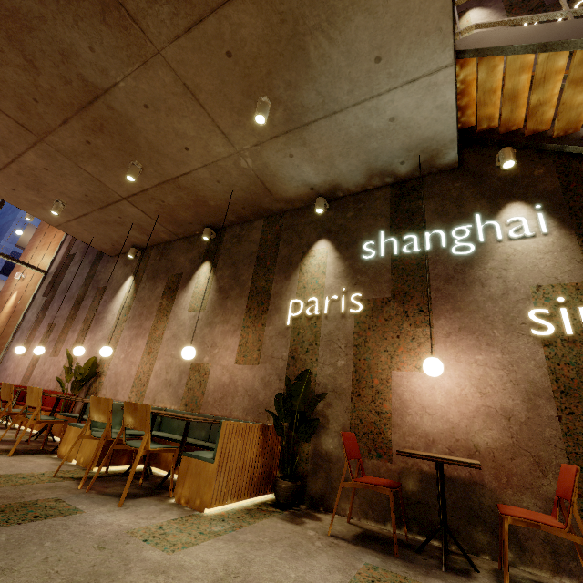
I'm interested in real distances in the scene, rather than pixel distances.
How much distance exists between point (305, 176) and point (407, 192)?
165 centimetres

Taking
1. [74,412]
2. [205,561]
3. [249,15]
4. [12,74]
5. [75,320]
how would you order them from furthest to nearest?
1. [75,320]
2. [74,412]
3. [12,74]
4. [249,15]
5. [205,561]

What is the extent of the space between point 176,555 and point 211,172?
496 cm

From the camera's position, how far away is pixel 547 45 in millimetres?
2848

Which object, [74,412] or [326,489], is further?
[74,412]

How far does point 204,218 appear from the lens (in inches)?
247

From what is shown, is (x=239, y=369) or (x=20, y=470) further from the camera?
(x=239, y=369)

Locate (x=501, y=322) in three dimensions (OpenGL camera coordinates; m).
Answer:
(2.35, -0.35, -3.26)

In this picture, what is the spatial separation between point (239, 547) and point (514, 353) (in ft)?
10.3

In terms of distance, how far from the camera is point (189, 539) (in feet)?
7.04

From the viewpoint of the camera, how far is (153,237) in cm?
730

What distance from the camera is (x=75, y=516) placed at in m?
2.27

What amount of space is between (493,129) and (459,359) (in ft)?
10.7

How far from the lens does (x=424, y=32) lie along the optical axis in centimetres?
293

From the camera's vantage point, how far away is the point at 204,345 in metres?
5.31

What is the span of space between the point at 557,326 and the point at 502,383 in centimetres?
81

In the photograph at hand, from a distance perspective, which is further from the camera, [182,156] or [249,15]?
[182,156]

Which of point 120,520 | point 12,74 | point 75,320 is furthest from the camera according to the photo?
point 75,320

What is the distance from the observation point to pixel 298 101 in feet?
12.2

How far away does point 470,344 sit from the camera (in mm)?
3312

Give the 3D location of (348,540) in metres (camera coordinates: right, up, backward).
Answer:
(0.50, -2.18, -2.55)

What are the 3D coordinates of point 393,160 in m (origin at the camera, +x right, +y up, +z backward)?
(1.52, 1.95, -4.36)

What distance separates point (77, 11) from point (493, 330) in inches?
226
